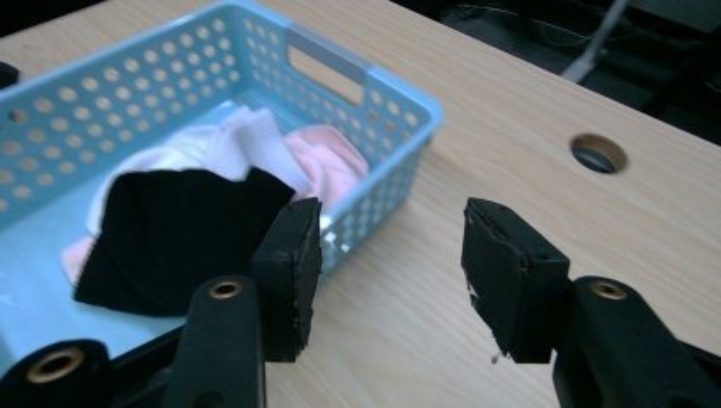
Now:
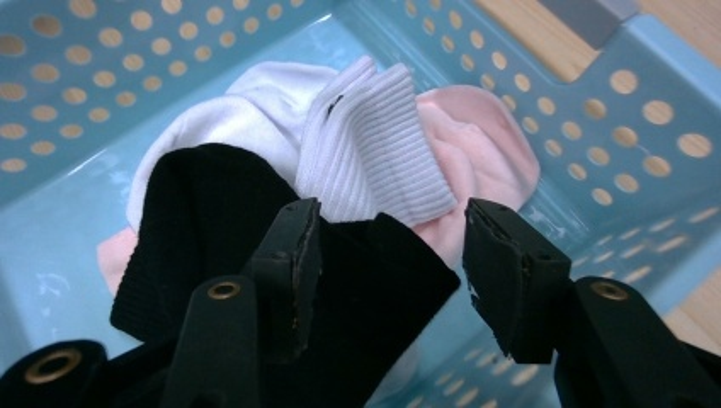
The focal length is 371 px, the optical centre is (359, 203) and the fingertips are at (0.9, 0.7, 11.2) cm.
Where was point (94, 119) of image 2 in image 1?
[63, 171]
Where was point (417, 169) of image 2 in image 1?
[283, 165]
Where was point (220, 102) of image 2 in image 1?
[156, 150]
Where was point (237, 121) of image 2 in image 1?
[168, 160]
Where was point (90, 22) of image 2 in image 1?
[70, 104]
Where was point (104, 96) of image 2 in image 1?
[72, 153]
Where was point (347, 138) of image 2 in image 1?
[235, 149]
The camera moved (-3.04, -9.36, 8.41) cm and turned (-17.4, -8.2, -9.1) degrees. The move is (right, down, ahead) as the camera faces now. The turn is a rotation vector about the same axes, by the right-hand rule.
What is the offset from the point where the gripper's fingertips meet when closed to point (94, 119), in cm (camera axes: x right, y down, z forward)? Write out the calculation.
Match in image 1: (63, 171)
Lens distortion: small
With the camera's turn undone = (63, 171) rotated by (17.4, 8.2, 9.1) degrees = (137, 17)
Shift in y = 17 - 119 = -102 px
Pixels from centre = 17 - 203 = -186 px
Depth = (focal length · move down - pixels from centre · move ahead) / shift = (371 · (-9.36) - (-186) · 8.41) / (-102) = (-3472.56 - (-1564.26)) / (-102) = -1908.3 / (-102) = 18.7 cm
Right of the camera ≈ -13.5 cm
Down from the camera ≈ -4.3 cm
From the fingertips = (right, down, depth) - fingertips = (-13.5, -4.3, 18.7) - (0.9, 0.7, 11.2) = (-14.4, -5.0, 7.5) cm
Between the fingers? no
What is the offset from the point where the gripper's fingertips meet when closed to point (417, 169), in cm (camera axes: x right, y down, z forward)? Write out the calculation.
Match in image 1: (283, 165)
Lens distortion: small
With the camera's turn undone = (283, 165) rotated by (17.4, 8.2, 9.1) degrees = (350, 37)
Shift in y = 37 - 169 = -132 px
Pixels from centre = 37 - 203 = -166 px
Depth = (focal length · move down - pixels from centre · move ahead) / shift = (371 · (-9.36) - (-166) · 8.41) / (-132) = (-3472.56 - (-1396.06)) / (-132) = -2076.5 / (-132) = 15.7 cm
Right of the camera = (x - centre x) · depth / focal length = (417 - 359) · 15.7 / 371 = 2.5 cm
Down from the camera = (y - centre y) · depth / focal length = (169 - 203) · 15.7 / 371 = -1.4 cm
From the fingertips = (right, down, depth) - fingertips = (2.5, -1.4, 15.7) - (0.9, 0.7, 11.2) = (1.6, -2.1, 4.5) cm
Between the fingers? no
